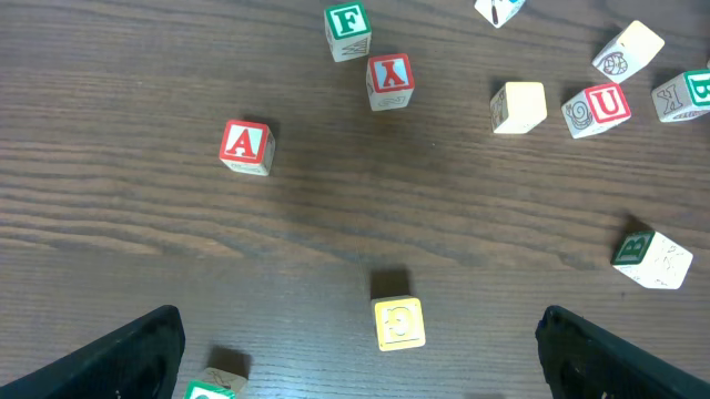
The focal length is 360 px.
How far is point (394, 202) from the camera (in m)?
0.278
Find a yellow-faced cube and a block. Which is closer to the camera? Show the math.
Yellow-faced cube: at (395, 310), depth ≈ 23.2 cm
Block: at (632, 49), depth ≈ 28.1 cm
Comparison: 23.2 < 28.1
Closer: yellow-faced cube
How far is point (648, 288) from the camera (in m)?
0.274
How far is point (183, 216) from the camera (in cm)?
26.7
